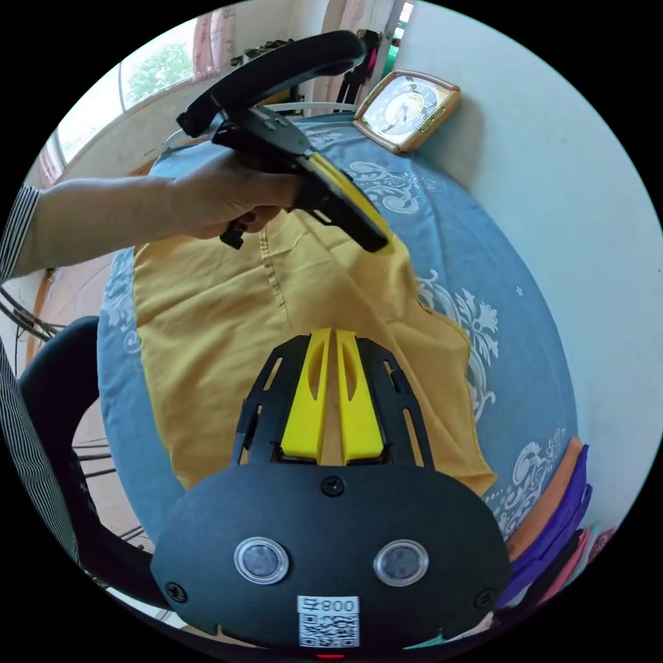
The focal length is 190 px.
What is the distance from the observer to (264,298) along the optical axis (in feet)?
1.013

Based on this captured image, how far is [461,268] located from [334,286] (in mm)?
354

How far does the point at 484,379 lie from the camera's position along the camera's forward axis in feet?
1.083

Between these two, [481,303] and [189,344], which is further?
[481,303]

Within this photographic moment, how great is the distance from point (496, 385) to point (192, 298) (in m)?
0.643

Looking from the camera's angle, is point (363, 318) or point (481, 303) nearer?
point (363, 318)

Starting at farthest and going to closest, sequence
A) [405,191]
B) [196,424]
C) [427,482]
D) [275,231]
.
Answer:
1. [405,191]
2. [275,231]
3. [196,424]
4. [427,482]

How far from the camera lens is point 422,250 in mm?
409

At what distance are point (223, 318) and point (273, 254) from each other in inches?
5.87

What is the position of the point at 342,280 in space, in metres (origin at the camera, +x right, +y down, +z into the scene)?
(0.013, -0.091, 0.294)

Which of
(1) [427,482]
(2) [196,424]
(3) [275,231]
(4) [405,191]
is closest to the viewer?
(1) [427,482]

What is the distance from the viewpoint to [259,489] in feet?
0.141

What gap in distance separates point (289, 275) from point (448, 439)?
1.279ft

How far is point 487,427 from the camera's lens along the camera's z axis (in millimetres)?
301

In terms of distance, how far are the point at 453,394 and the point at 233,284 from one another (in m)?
0.432

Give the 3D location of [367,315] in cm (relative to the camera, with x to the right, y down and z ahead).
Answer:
(4.8, -3.3, 28.0)

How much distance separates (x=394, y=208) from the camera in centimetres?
45.0

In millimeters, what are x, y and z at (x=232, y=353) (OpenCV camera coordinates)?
(-160, 25, 277)

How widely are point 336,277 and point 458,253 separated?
37.7cm

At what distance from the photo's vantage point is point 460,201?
521mm

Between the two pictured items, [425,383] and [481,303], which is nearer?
[425,383]

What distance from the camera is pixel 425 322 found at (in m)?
0.305

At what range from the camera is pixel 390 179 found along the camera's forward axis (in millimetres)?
504
